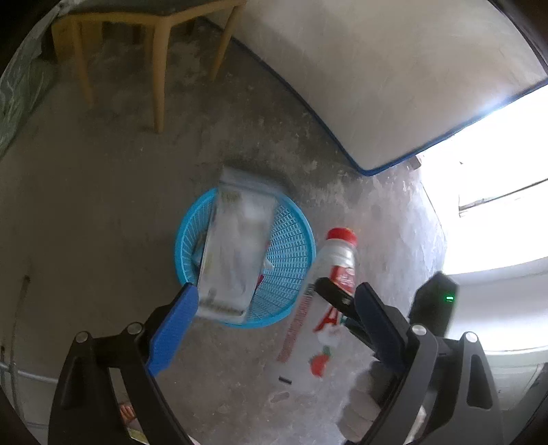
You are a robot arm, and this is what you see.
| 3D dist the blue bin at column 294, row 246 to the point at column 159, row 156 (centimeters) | 44 |
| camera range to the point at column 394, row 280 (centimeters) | 81 |
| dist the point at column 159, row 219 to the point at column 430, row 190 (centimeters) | 160 |
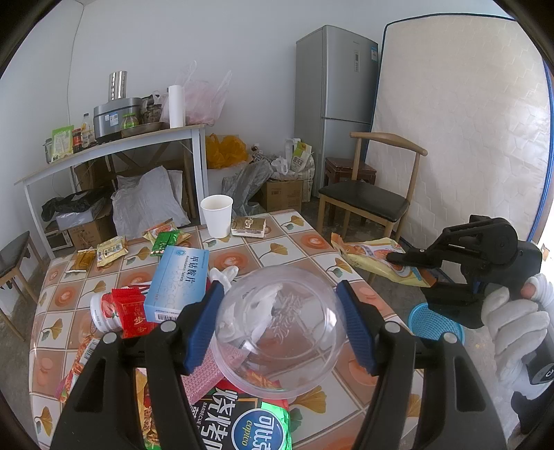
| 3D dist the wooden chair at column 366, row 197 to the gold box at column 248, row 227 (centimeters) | 67 |
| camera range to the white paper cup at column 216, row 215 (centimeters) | 44 |
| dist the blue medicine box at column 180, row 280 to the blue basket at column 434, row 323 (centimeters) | 85 |
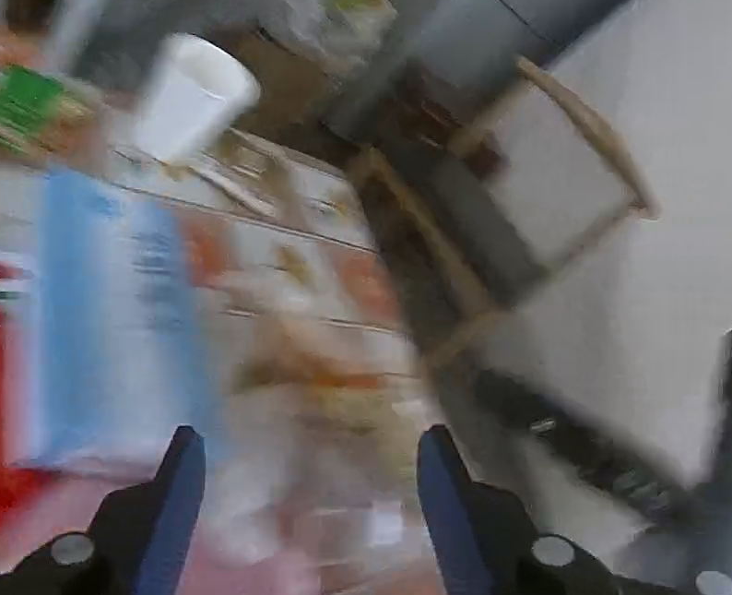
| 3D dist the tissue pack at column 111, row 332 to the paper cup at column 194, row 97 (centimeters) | 24 |
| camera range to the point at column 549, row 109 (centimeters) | 164 |
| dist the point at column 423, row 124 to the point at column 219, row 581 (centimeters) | 133 |
